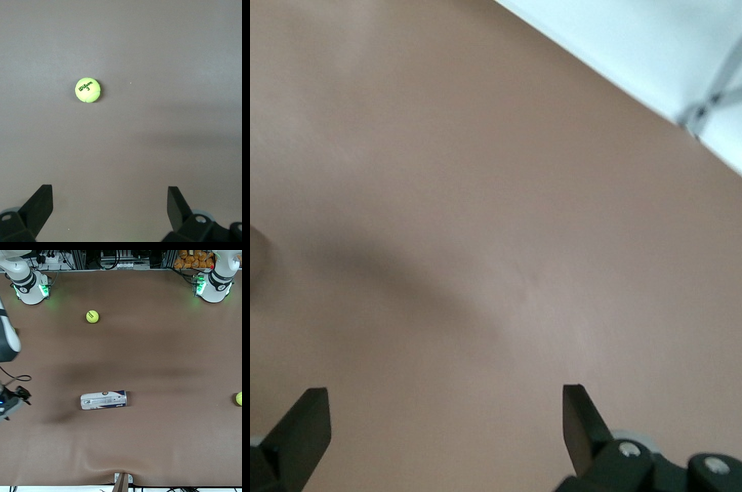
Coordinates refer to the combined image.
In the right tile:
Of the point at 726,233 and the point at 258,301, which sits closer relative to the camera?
the point at 258,301

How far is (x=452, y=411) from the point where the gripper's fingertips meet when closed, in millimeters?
231

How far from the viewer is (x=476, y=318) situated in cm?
38.1

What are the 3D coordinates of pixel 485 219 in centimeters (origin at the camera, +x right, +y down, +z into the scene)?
(-1.1, -2.6, 39.1)

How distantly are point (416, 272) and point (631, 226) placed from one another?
0.715 ft

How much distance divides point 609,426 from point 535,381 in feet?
0.273

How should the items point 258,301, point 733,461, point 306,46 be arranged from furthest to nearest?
point 306,46 > point 258,301 > point 733,461

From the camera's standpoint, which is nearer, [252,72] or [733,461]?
[733,461]

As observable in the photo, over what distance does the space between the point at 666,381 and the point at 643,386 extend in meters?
0.024

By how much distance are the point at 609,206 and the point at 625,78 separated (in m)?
0.133

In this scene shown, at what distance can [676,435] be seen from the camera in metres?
0.389

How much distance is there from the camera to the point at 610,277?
397mm

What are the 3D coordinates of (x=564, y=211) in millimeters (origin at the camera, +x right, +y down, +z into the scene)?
(67, -34, 399)

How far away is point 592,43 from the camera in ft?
1.336

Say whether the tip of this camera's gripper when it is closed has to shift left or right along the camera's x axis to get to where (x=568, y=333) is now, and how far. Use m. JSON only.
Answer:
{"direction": "right", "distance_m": 0.090}

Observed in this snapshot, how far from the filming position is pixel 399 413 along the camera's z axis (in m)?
0.367

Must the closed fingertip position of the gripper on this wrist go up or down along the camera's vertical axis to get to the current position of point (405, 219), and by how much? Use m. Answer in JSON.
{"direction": "up", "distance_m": 0.086}

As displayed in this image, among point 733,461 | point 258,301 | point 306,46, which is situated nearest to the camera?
point 733,461

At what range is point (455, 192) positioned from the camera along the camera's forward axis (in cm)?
39.0

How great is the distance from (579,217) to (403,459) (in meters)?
0.286

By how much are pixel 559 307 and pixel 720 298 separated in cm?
16.2

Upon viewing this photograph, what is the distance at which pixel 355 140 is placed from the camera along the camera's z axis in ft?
1.265

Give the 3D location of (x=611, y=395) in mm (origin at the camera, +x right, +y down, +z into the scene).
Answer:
(111, 145, 387)

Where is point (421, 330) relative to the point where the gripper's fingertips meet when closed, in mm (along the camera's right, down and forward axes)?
(-51, 20, 213)

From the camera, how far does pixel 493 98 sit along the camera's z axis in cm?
40.1

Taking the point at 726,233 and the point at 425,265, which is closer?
the point at 425,265

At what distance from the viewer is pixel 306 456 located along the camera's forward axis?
0.125 m
